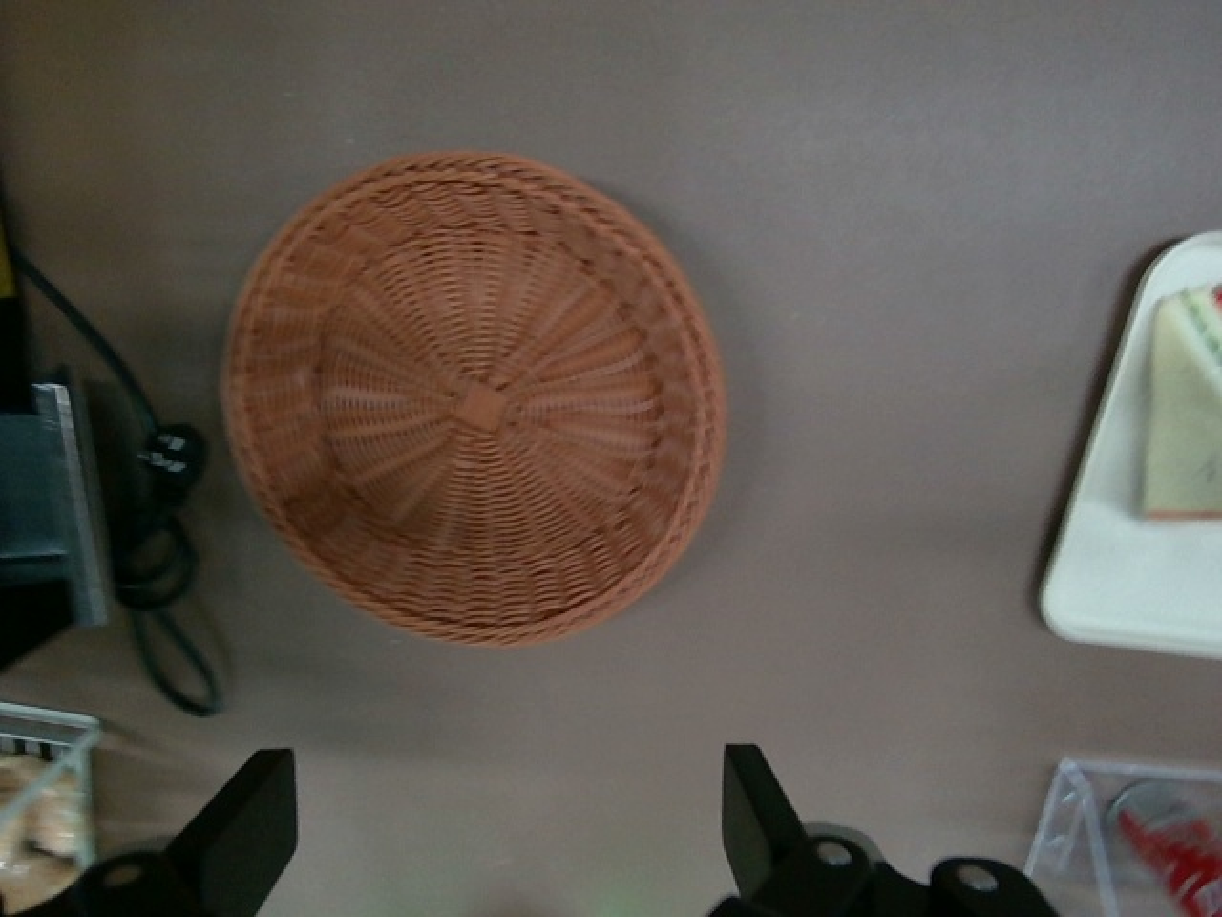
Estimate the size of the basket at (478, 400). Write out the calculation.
Physical size: about 29.1 cm
Opposite edges: (328, 191), (625, 606)
Size in the image = sqrt((625 - 328)^2 + (606 - 191)^2) = 510 px
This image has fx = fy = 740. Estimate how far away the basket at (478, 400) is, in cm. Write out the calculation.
Depth = focal length * physical size / size in the image = 740 * 29.1 / 510 = 42.2 cm
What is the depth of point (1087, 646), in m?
0.511
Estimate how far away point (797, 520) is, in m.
0.495
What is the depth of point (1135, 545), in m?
0.486
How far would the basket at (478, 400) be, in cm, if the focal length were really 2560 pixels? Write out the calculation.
Depth = focal length * physical size / size in the image = 2560 * 29.1 / 510 = 146.1 cm
